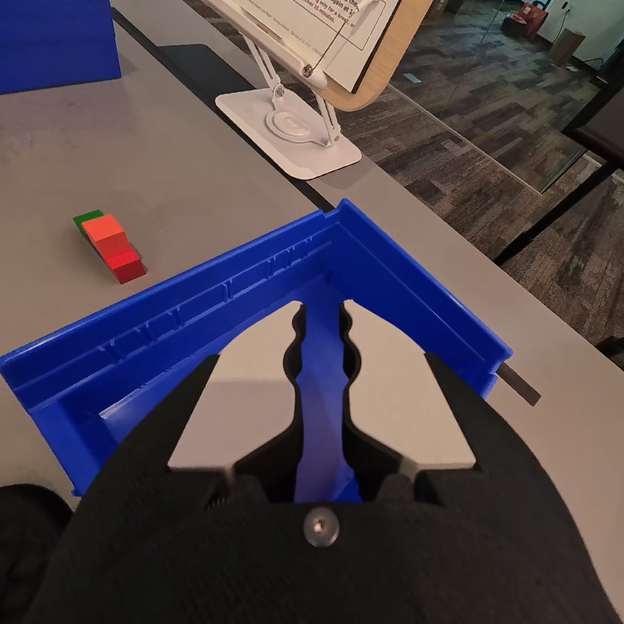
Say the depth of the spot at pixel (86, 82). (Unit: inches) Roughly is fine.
18 in, roughly.

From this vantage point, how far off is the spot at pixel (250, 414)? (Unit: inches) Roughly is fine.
3 in or so.

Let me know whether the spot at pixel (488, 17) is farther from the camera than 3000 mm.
yes

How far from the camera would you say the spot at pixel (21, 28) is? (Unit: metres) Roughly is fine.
Around 0.37 m.

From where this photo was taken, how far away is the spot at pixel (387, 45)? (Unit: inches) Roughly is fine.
Close to 12 in.

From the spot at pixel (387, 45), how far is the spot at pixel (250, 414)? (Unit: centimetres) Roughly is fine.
About 38 cm.

